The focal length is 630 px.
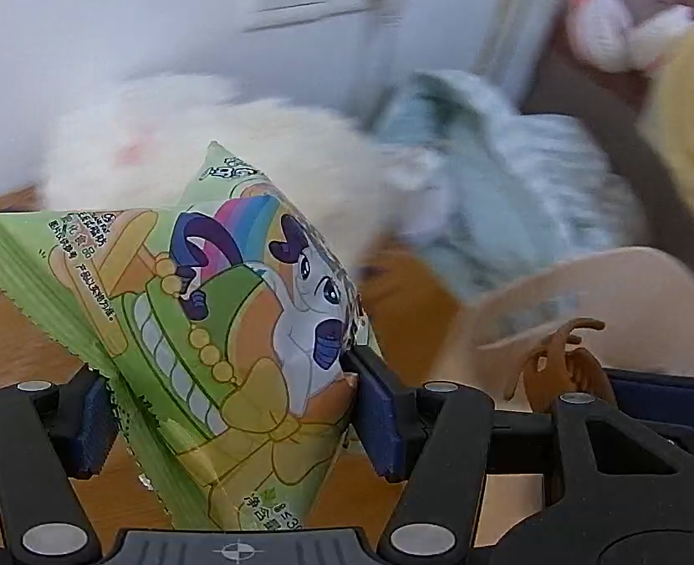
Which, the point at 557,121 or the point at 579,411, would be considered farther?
the point at 557,121

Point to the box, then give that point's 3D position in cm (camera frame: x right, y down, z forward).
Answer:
[618,289], at (17.9, 0.8, 38.3)

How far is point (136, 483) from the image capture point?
1.070 ft

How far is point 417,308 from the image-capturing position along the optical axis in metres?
0.454

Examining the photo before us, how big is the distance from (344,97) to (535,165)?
0.688 ft

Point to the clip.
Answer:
(563,358)

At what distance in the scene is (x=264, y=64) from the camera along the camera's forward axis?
52.0 cm

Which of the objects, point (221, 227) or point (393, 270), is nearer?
point (221, 227)

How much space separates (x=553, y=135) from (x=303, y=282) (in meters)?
0.577

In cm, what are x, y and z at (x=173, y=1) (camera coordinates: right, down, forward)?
(-12.3, -20.4, 40.8)

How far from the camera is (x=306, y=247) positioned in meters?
0.141

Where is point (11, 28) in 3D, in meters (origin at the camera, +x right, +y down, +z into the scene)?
(-0.214, -0.162, 0.335)

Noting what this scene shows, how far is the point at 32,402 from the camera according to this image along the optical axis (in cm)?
9.6

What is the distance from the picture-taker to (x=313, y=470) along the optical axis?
131 mm

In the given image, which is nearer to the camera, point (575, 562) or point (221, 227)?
point (575, 562)

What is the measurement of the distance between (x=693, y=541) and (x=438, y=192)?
51.9 centimetres

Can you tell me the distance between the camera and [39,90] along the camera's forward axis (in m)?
0.385

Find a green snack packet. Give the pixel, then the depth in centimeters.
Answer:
(208, 322), 12.8 centimeters

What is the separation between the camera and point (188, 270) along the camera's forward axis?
0.426 feet
